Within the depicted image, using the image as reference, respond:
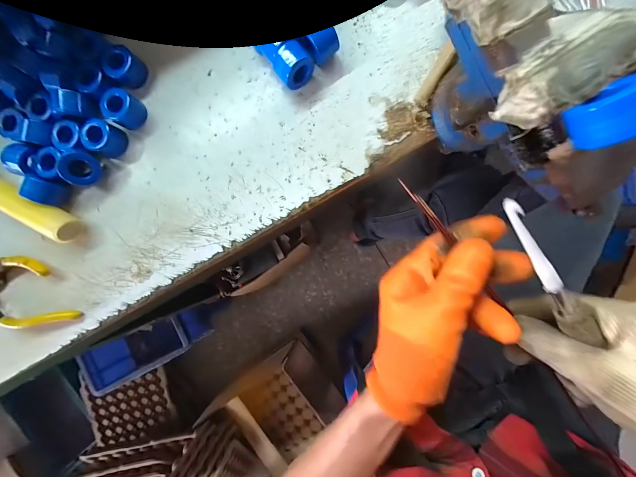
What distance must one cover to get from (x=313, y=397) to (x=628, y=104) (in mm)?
823

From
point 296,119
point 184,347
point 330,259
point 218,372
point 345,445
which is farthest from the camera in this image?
point 218,372

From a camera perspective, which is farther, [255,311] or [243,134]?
[255,311]

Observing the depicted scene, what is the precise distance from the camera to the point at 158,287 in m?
0.230

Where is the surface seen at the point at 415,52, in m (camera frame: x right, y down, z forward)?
(0.075, -0.145, 0.208)

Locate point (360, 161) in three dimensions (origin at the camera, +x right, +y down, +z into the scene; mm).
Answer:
(33, -60, 210)

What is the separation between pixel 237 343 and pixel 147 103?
95.0cm

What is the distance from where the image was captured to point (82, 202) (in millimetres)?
242

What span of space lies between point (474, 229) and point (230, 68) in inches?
9.65

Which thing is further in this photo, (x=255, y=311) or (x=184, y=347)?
(x=255, y=311)

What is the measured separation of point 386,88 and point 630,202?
91.7cm

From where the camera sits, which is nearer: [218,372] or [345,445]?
[345,445]

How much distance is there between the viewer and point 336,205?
0.914 meters

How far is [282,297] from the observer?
0.957 m

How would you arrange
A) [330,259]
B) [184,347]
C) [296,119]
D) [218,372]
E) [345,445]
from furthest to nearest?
1. [218,372]
2. [330,259]
3. [184,347]
4. [345,445]
5. [296,119]

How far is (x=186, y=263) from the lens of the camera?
0.742 ft

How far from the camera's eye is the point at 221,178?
22.6 cm

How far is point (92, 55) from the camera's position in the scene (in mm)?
228

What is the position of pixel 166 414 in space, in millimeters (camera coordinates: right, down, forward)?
(-519, 603, 915)

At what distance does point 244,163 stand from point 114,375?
96.2 centimetres

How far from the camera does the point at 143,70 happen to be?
0.786 ft

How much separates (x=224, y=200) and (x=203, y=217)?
0.023 meters

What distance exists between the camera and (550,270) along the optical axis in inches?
6.83
